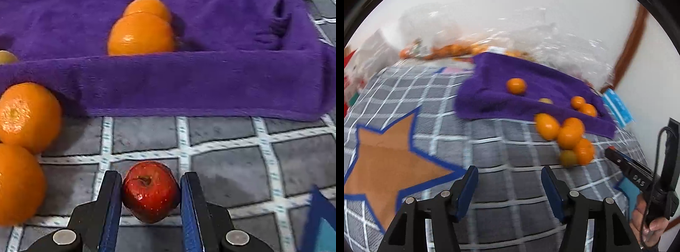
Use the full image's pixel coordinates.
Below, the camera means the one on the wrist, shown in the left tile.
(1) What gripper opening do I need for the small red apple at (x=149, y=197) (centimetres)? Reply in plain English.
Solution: The breadth of the small red apple at (x=149, y=197) is about 2.2 centimeters.
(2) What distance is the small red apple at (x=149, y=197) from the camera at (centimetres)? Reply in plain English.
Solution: Seen from the camera, the small red apple at (x=149, y=197) lies at a depth of 10.3 centimeters.
